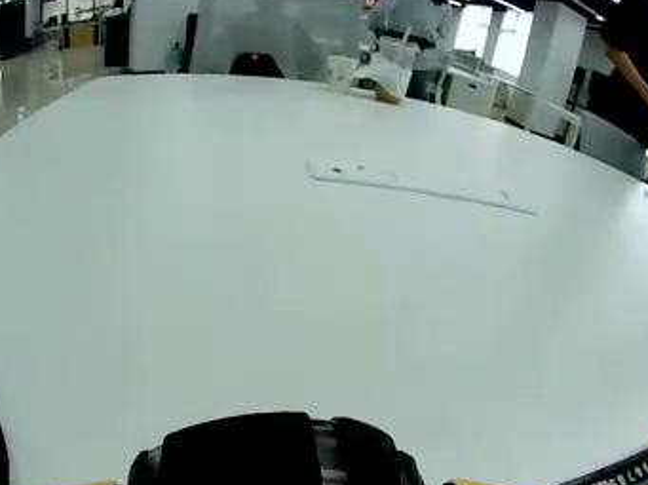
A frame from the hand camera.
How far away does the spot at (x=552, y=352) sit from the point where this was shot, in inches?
10 in
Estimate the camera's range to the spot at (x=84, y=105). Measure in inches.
24 in
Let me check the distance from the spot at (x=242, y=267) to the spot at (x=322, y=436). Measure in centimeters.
20 cm
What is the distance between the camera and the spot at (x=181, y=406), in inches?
7 in
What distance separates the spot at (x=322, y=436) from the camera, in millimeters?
82 mm
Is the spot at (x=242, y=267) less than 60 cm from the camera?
Yes
